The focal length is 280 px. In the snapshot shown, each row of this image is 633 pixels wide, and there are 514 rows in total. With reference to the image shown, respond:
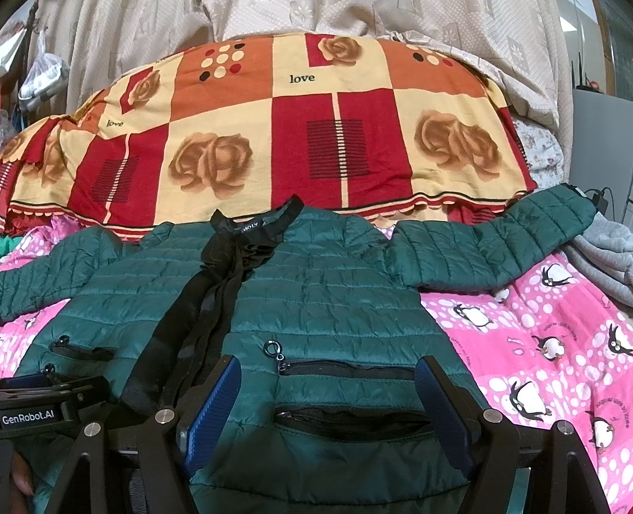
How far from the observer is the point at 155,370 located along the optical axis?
0.549 ft

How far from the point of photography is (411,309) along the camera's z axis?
0.259 metres

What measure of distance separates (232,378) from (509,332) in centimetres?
30.9

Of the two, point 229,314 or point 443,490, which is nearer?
point 443,490

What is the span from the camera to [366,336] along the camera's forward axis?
0.730 feet

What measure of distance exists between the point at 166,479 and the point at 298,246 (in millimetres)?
310

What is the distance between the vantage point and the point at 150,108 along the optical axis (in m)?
0.536

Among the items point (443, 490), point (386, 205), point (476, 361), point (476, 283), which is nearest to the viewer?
point (443, 490)

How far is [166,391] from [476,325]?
320 mm

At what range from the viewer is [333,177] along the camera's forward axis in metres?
0.513

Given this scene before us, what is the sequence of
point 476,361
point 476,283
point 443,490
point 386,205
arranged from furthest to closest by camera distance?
point 386,205 → point 476,283 → point 476,361 → point 443,490

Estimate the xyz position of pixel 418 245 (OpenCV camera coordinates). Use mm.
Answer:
(141, -18, 365)

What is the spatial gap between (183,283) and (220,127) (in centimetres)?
40.9

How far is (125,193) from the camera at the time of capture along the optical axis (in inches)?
20.56

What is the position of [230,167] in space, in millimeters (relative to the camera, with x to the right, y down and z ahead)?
(-176, -185, 525)

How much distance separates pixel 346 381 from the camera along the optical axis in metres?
0.178

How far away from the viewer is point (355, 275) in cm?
31.9

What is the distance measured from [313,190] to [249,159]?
0.148 meters

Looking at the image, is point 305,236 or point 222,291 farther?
point 305,236

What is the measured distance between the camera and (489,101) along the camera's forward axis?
18.85 inches

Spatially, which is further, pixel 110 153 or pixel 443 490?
pixel 110 153

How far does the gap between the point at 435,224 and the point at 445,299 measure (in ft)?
0.510

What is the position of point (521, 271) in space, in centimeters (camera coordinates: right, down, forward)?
(29.5, 1.3, 31.8)
